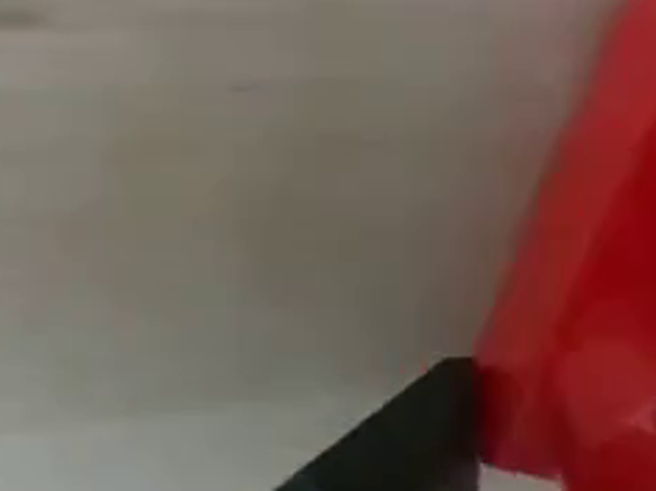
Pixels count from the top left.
1. Give me the depth of point (355,126).
About 10.4 centimetres.
2. I'm wondering how far point (113,397) is from point (414,361).
About 3.7 centimetres.
3. If I'm looking through this camera, how far away is point (328,59)?
About 10.1 centimetres.
4. how far is point (266,37) from point (355,126) in real life
About 1.4 centimetres.
5. Point (266,37) — depth?
About 10.0 centimetres.
